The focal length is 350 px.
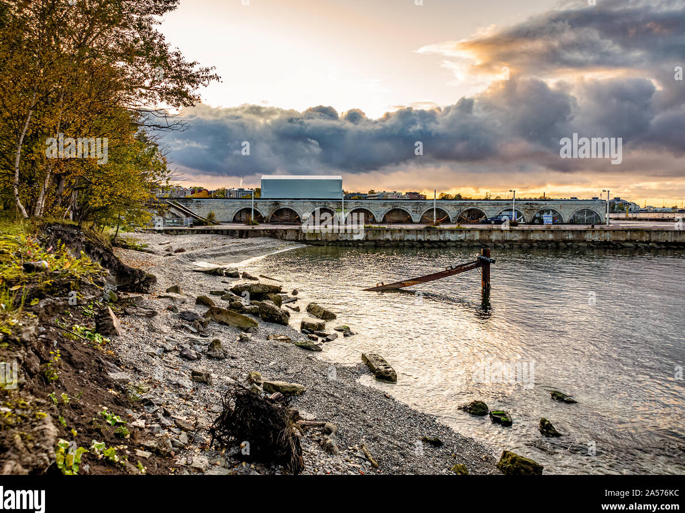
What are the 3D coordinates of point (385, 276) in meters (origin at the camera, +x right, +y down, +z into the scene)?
(3.41, 1.60, 28.28)

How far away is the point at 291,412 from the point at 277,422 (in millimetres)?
1120

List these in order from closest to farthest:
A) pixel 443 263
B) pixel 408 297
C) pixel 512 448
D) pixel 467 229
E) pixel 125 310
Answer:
pixel 512 448
pixel 125 310
pixel 408 297
pixel 443 263
pixel 467 229

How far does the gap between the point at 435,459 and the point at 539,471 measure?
69.9 inches

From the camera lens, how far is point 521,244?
179 feet

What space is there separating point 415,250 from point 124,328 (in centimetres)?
4484

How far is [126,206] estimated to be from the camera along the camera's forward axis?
17.4m

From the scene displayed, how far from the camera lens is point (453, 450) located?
6.90 m

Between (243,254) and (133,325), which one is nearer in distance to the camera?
(133,325)

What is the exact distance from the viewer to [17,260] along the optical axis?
602 centimetres

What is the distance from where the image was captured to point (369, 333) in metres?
14.2

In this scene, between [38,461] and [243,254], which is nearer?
[38,461]

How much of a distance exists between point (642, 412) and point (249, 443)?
993 cm

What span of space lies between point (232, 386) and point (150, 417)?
2.14 meters

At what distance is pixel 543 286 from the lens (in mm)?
25021

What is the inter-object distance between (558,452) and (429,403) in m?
2.76

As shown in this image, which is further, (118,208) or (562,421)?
(118,208)

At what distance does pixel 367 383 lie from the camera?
9688 millimetres

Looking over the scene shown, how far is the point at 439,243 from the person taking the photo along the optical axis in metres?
54.3

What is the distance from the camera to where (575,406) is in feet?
30.4

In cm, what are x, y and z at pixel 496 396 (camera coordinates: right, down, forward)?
(408, 373, 947)

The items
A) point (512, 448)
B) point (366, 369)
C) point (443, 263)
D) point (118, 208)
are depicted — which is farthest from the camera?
point (443, 263)

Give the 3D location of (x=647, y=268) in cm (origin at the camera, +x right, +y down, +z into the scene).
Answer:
(2988, 114, 3502)
